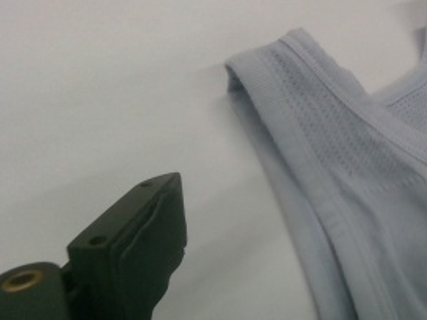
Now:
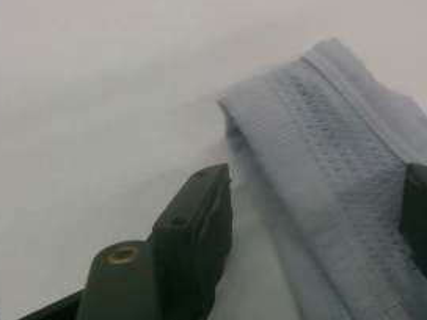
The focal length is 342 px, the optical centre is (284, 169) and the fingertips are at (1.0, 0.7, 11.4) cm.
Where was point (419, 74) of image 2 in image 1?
[360, 63]
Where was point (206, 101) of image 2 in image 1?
[209, 71]
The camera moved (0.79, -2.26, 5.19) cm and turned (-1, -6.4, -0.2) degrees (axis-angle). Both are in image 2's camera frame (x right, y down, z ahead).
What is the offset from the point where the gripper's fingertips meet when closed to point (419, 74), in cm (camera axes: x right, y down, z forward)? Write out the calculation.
Same point in image 1: (360, 63)
Lens distortion: small, but there's too little parallax to triangulate reliably
Depth by eye ≈ 15.1 cm
Right of the camera = (x − centre x) × depth / focal length = (419 − 284) × 15.1 / 342 = 6.0 cm
Down from the camera = (y − centre y) × depth / focal length = (74 − 169) × 15.1 / 342 = -4.2 cm
Offset = (right, down, depth) − fingertips = (6.0, -4.2, 15.1) − (1.0, 0.7, 11.4) = (5.0, -4.9, 3.7) cm
Would the fingertips close on that exact spot? no
